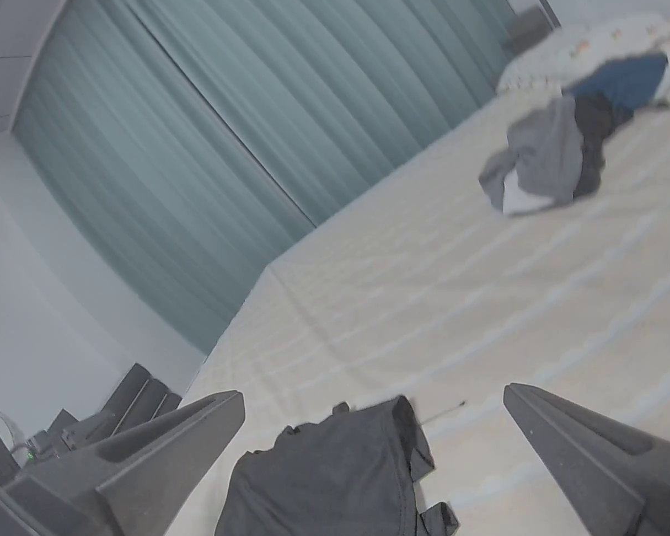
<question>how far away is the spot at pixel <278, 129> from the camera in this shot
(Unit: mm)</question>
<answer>1498 millimetres</answer>
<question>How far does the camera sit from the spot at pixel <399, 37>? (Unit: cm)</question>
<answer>119.0 centimetres</answer>
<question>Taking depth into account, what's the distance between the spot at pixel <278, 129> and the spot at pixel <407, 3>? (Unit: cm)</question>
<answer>98.0 centimetres</answer>
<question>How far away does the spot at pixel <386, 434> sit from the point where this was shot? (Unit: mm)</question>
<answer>274 millimetres</answer>
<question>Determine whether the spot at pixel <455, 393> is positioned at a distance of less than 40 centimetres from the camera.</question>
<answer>yes</answer>
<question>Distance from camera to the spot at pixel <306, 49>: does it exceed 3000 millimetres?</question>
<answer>no</answer>
